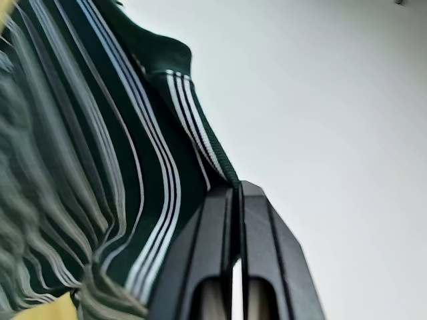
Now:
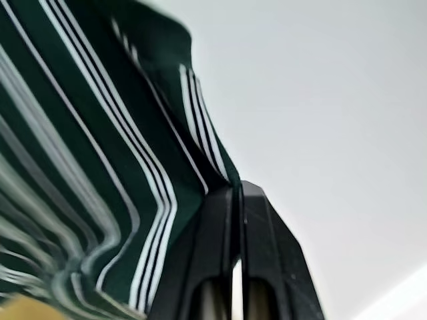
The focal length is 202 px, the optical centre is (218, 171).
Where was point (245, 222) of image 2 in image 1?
on the gripper
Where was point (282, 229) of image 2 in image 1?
on the gripper
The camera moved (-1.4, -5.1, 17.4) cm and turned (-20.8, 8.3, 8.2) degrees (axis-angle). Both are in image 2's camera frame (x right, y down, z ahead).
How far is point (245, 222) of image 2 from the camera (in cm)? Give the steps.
Same point in image 1: it moves with the camera, so can't triangulate
Estimated depth ≈ 6.4 cm
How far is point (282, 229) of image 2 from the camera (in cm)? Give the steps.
Same point in image 1: it moves with the camera, so can't triangulate
Estimated depth ≈ 6.3 cm
